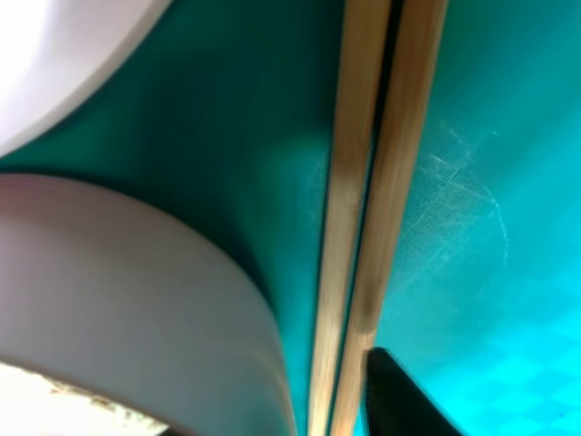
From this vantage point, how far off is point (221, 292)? Roughly 3.1 inches.
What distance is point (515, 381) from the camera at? It's roughly 4.8 inches from the lens.
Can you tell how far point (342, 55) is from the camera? Approximately 2.6 inches.
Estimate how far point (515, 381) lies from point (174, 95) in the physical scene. Estimated: 4.8 inches.
